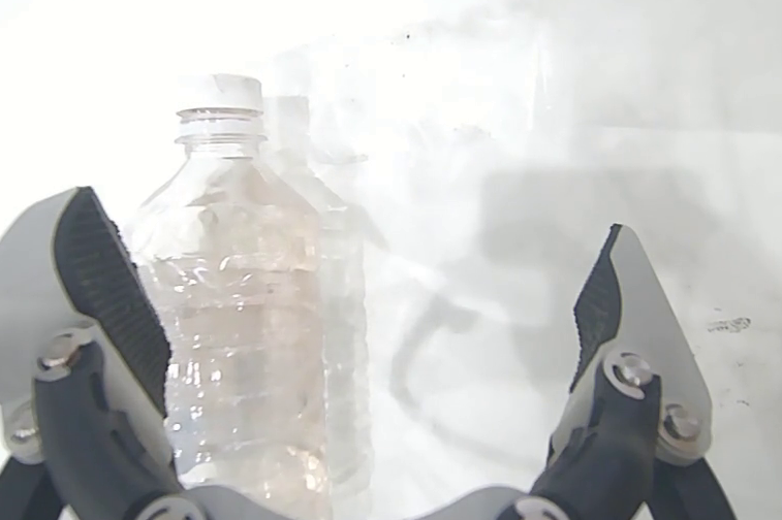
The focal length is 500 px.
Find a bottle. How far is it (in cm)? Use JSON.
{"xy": [341, 279], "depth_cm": 20.0}
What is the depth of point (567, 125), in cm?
17.1
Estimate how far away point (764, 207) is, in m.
0.156
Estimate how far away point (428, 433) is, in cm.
19.6
